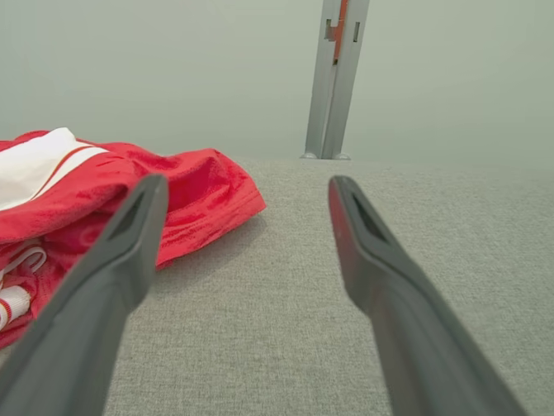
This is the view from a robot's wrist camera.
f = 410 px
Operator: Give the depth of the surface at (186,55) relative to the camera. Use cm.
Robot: 70.8 cm
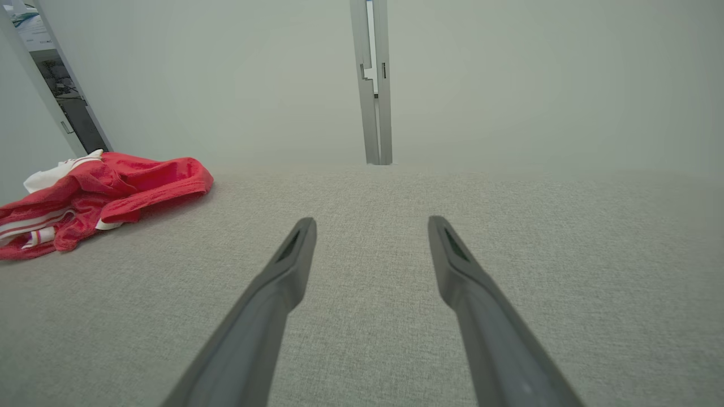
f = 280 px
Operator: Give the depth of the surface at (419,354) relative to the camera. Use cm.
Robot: 19.4 cm
